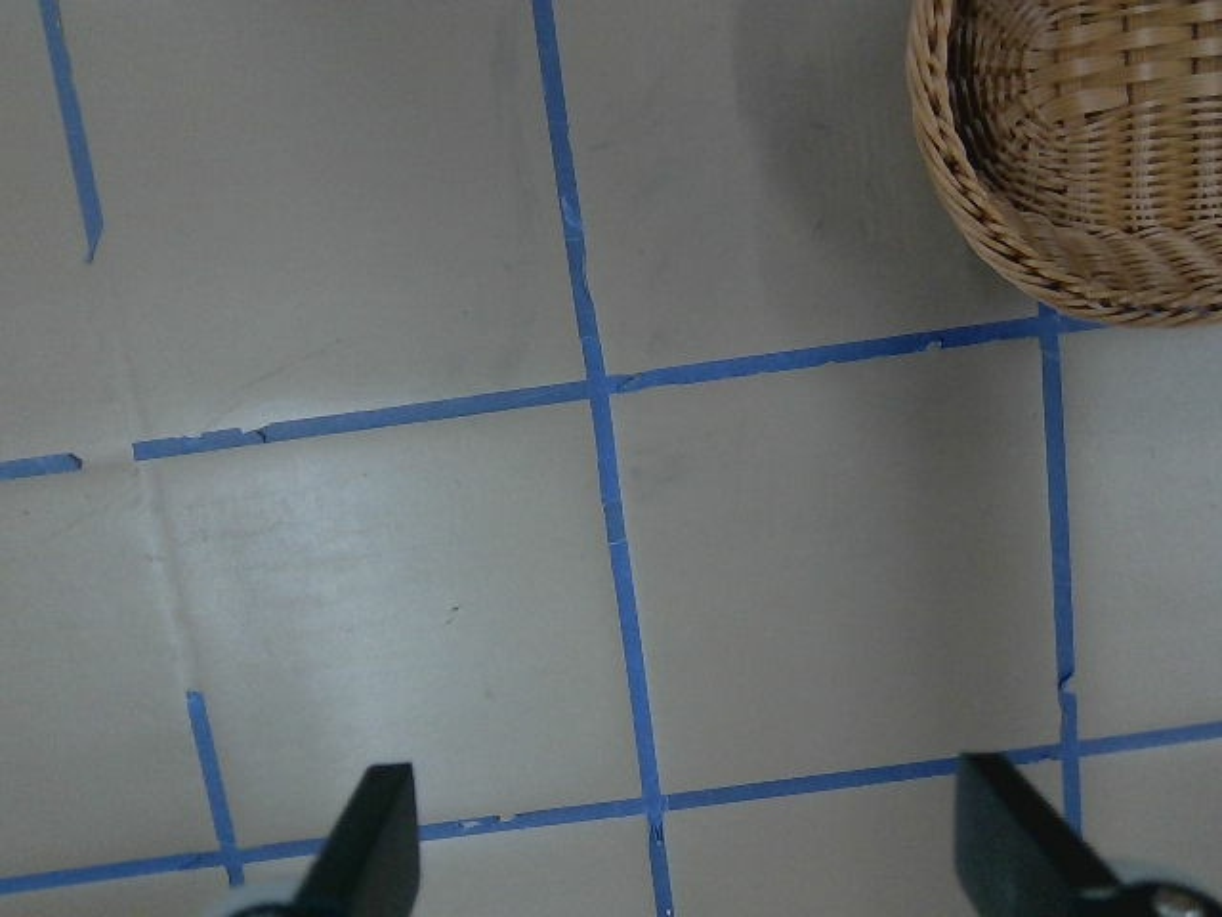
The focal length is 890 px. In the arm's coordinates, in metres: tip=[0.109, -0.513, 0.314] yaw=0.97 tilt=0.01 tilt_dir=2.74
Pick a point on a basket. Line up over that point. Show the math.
Basket: at (1066, 115)
Spot straight below the gripper: (641, 510)
Error right in the image ≈ 0.209 m
Error up in the image ≈ 0.192 m
Image right, in the arm's axes = (cos(yaw), sin(yaw)) = (cos(0.97), sin(0.97)) = (0.565, 0.825)
Image up, in the arm's axes = (-sin(yaw), cos(yaw)) = (-0.825, 0.565)
Move = error right * image right + error up * image up = 0.209 * (0.565, 0.825) + 0.192 * (-0.825, 0.565) = (-0.040, 0.281) m
Goal = tip + move = (0.109, -0.513) + (-0.040, 0.281) = (0.069, -0.232) m
Length of the move = sqrt((-0.040)^2 + 0.281^2) = 0.284 m
Lined up before the move (within 0.02 m)? 0.284 >= 0.02, so no
